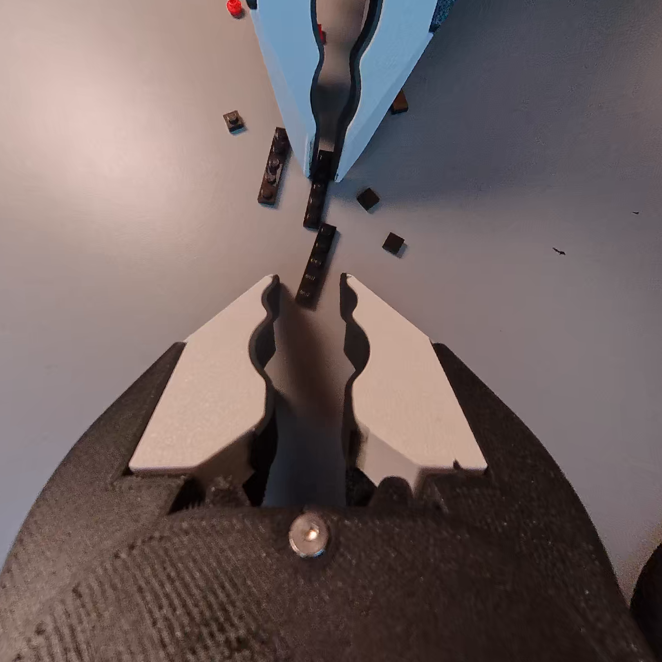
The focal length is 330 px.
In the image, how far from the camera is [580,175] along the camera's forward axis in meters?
0.17

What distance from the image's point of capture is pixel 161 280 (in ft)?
0.49

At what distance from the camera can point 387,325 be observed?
0.338ft

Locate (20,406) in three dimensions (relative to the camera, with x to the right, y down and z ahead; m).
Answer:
(-0.137, 0.033, 0.138)

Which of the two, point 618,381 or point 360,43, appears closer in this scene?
point 360,43

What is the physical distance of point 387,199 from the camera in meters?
0.16

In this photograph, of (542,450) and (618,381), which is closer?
(542,450)

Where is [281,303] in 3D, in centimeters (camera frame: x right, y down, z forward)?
(-2.4, -1.4, 15.2)

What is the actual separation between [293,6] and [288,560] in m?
0.15

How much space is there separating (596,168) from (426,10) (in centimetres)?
12.3

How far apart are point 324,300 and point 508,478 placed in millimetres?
104

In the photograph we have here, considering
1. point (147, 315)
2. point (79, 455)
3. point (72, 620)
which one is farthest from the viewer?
point (147, 315)

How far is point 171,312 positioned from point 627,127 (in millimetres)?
249

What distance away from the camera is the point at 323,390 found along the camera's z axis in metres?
0.15

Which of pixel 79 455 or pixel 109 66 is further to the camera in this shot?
pixel 109 66

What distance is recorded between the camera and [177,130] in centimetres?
15.6

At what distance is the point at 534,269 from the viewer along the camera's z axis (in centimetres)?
16.3

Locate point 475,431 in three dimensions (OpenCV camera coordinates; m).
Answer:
(0.030, 0.021, 0.074)

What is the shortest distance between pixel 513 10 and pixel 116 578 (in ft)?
0.92

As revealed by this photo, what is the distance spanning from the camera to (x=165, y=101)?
0.16 meters

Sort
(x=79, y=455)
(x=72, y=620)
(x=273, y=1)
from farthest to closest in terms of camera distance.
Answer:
(x=273, y=1)
(x=79, y=455)
(x=72, y=620)

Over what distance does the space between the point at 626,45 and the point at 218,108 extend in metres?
0.22

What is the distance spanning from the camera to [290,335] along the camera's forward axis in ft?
0.50
